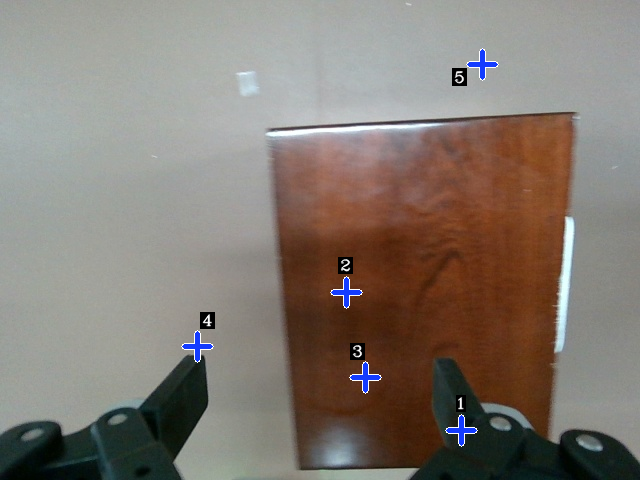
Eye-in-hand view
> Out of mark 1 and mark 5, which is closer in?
Mark 1.
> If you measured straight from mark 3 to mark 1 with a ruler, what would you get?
26.9 centimetres.
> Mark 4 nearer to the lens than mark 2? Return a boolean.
False
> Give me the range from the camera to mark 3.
37.5 centimetres.
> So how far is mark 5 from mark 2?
36.4 centimetres.
